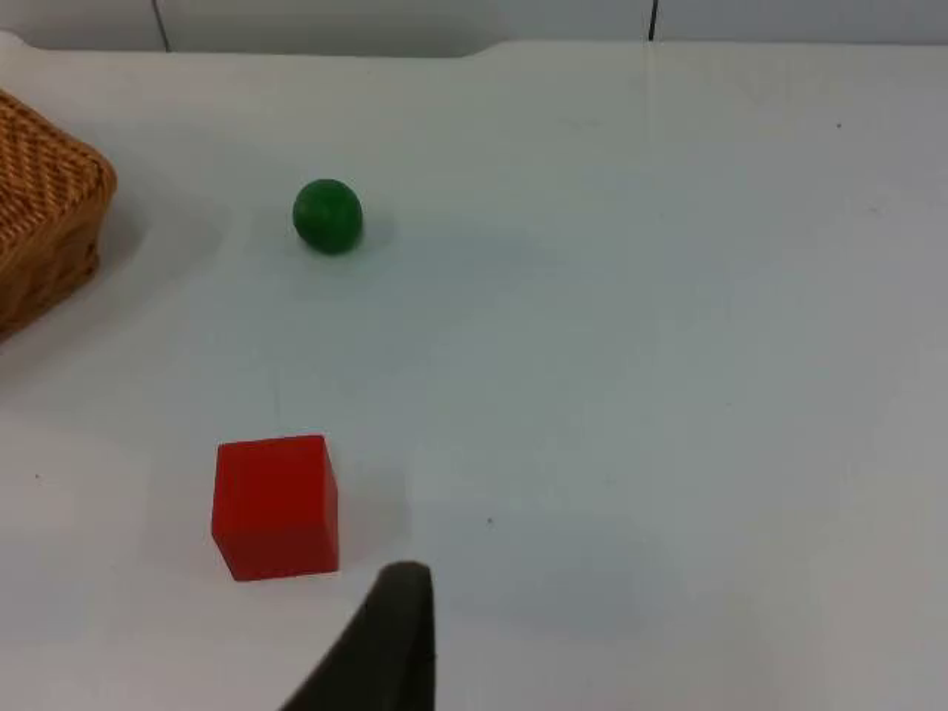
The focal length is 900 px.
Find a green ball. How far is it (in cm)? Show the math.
Location: (328, 211)
Edges: (327, 179), (327, 254)
Apparent size = 254 - 179 = 75 px
True size: about 4.5 cm
Distance from the camera = focal length * true size / apparent size = 900 * 4.5 / 75 = 54.0 cm
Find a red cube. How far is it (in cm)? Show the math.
Location: (274, 519)
Edges: (268, 440), (280, 576)
Apparent size = sqrt((280 - 268)^2 + (576 - 440)^2) = 137 px
True size: about 6.4 cm
Distance from the camera = focal length * true size / apparent size = 900 * 6.4 / 137 = 42.0 cm
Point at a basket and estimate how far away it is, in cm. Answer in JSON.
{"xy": [57, 184], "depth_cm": 55.3}
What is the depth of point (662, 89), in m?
0.69
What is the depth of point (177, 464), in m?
0.47
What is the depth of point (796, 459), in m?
0.47
